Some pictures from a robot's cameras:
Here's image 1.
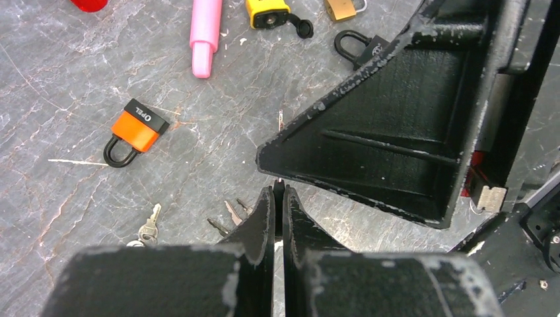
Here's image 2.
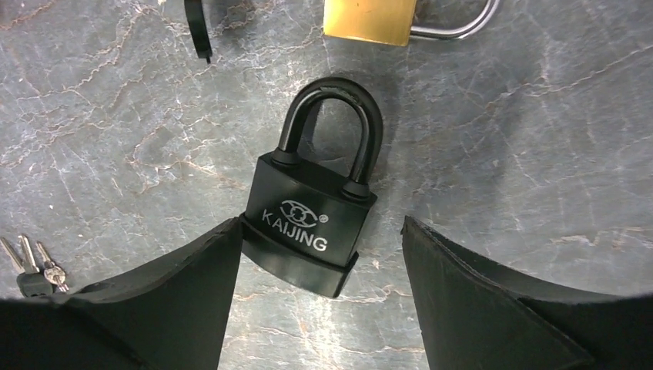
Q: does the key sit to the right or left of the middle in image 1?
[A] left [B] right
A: A
